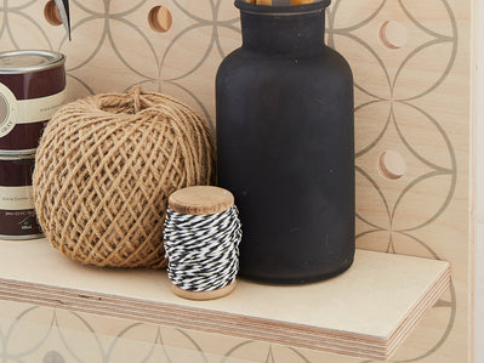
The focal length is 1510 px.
[request] Camera-to-jute twine ball at (118, 174) range? Use a full sentence.
[reply] The photo places the jute twine ball at (118, 174) at a depth of 91.8 cm.
[request] Give me the range from the camera to the spot at (148, 225). Use a full sentence.
[reply] The spot at (148, 225) has a depth from the camera of 92.5 cm.
[request] Find the distance between the black glass vase at (289, 143) and the jute twine ball at (118, 174). Use a full sentence.
[reply] Between the black glass vase at (289, 143) and the jute twine ball at (118, 174), the distance is 10.5 cm.
[request] What's the straight distance from the spot at (52, 72) over to the spot at (470, 29)? Use a full sentence.
[reply] The actual distance between the spot at (52, 72) and the spot at (470, 29) is close to 27.5 cm.
[request] What's the length of the vector from the spot at (148, 225) to the spot at (414, 23)? Use a full sentence.
[reply] Between the spot at (148, 225) and the spot at (414, 23), the distance is 21.1 cm.
